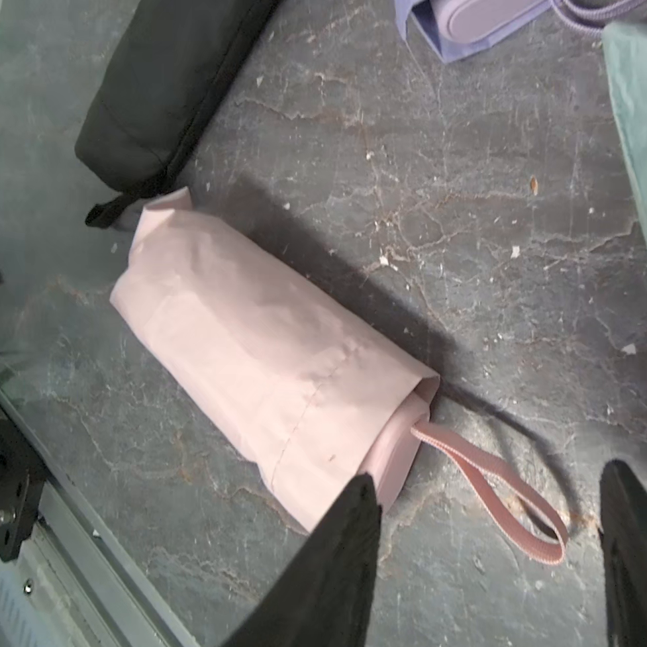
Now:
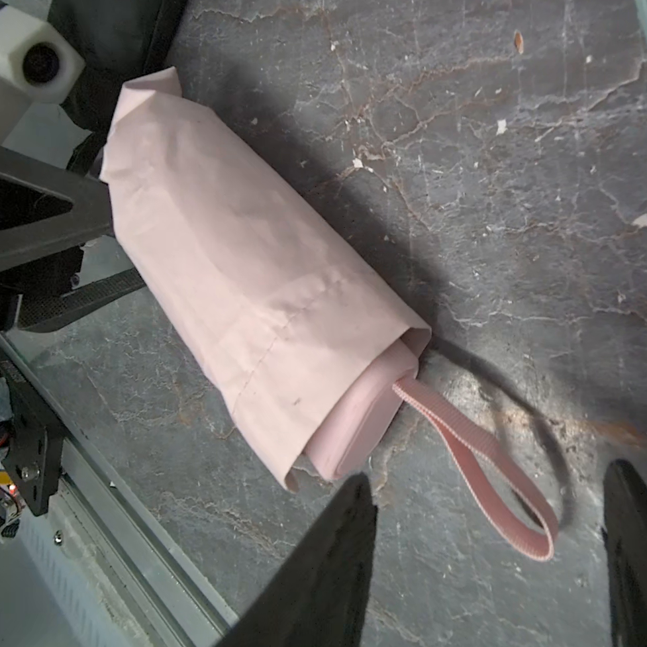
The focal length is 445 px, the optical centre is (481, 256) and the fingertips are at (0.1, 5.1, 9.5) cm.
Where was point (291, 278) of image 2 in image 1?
[315, 352]
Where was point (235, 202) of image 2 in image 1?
[257, 295]
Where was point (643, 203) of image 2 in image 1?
[630, 335]
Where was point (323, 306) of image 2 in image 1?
[345, 371]
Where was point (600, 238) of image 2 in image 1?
[595, 358]
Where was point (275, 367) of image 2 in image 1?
[308, 430]
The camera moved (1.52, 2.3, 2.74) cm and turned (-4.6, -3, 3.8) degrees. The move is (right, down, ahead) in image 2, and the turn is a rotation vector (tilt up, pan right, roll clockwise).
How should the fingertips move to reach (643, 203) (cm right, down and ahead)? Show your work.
Same point in image 1: (630, 335)
Lens distortion: small, but non-square pixels can throw off triangulation
Depth: about 12.4 cm
Right of the camera = (x - centre x) * depth / focal length = (643 - 481) * 12.4 / 445 = 4.5 cm
Down from the camera = (y - centre y) * depth / focal length = (203 - 256) * 12.4 / 445 = -1.5 cm
Offset = (right, down, depth) - fingertips = (4.5, -1.5, 12.4) - (0.1, 5.1, 9.5) = (4.4, -6.6, 2.9) cm
Between the fingers? no
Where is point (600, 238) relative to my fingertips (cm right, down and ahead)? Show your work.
Same point in image 1: (595, 358)
Lens distortion: small, but non-square pixels can throw off triangulation
Depth: about 13.0 cm
Right of the camera = (x - centre x) * depth / focal length = (600 - 481) * 13.0 / 445 = 3.5 cm
Down from the camera = (y - centre y) * depth / focal length = (238 - 256) * 13.0 / 445 = -0.5 cm
Offset = (right, down, depth) - fingertips = (3.5, -0.5, 13.0) - (0.1, 5.1, 9.5) = (3.4, -5.6, 3.5) cm
Between the fingers? no
